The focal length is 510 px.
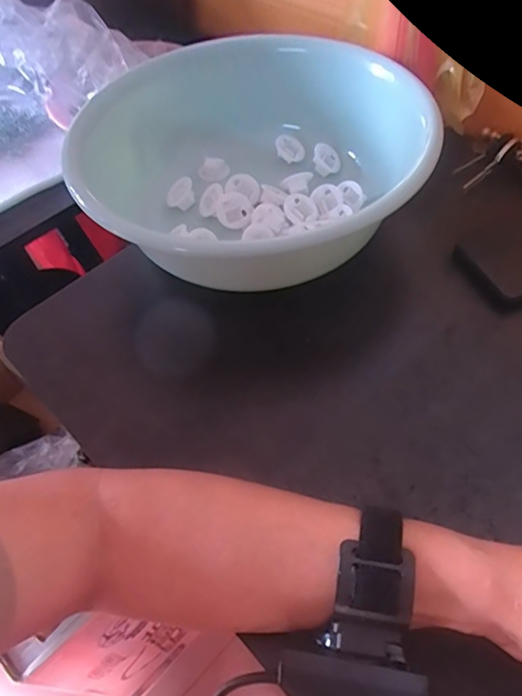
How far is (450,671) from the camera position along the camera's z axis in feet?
0.861

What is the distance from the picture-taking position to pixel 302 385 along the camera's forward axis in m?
0.377

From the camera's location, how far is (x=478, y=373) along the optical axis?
358mm

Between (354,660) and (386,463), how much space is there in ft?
0.400

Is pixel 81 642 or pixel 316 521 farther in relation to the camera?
pixel 81 642

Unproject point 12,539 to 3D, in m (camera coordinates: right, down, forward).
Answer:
(-0.111, 0.085, 0.227)

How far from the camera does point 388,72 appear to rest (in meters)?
0.417

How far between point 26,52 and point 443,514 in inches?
23.52

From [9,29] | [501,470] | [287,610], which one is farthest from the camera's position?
[9,29]

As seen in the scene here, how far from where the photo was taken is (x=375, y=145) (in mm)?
469

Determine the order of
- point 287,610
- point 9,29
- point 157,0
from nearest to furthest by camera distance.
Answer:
point 287,610
point 9,29
point 157,0

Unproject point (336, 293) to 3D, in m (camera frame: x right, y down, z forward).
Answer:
(0.062, -0.045, 0.422)

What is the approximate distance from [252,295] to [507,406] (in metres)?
0.209

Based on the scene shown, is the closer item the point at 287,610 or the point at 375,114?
the point at 287,610

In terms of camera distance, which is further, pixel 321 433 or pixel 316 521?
pixel 321 433

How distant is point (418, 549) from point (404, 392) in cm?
13.2

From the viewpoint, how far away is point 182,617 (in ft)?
0.865

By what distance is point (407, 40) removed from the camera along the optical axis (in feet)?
1.537

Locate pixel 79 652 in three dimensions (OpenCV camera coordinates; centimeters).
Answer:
(-21.2, 35.7, 59.7)

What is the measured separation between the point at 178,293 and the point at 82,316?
0.270 feet

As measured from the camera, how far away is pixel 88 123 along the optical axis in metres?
0.445

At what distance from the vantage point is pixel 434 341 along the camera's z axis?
37.6 cm

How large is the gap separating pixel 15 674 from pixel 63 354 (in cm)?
38.0
